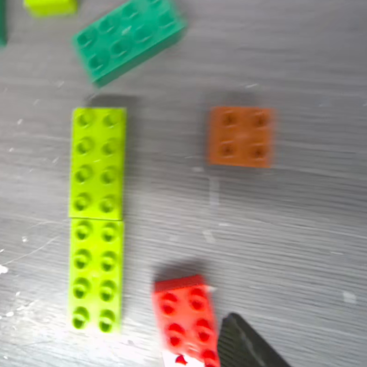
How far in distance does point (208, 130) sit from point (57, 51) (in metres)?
0.115

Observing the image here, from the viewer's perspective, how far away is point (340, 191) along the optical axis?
213 millimetres

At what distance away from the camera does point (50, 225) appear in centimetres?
20.1

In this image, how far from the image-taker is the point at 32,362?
0.204 m

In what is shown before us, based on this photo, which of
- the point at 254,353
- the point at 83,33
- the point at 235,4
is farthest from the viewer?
the point at 235,4

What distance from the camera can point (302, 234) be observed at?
212mm

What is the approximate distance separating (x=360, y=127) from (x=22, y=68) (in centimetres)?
21.8

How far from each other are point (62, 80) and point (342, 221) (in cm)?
19.2

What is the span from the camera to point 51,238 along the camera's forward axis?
0.201 metres

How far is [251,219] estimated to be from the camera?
0.689 ft

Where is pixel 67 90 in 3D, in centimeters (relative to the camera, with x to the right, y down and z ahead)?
(-7.9, -5.9, 19.8)

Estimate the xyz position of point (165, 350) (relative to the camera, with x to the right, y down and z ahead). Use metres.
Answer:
(-0.013, 0.088, 0.190)

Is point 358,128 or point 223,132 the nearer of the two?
point 223,132

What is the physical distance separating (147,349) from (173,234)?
0.070 m

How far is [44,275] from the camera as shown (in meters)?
0.202

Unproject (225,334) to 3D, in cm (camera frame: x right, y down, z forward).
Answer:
(1.1, 4.1, 10.2)

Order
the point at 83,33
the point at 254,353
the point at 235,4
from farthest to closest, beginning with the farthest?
the point at 235,4, the point at 83,33, the point at 254,353

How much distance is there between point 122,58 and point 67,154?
0.229 ft

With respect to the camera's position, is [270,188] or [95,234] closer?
[95,234]

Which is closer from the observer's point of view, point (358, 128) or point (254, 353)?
point (254, 353)

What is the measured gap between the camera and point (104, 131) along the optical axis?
0.182 meters

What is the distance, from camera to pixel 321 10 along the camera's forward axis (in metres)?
0.209

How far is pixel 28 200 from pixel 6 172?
2.5cm
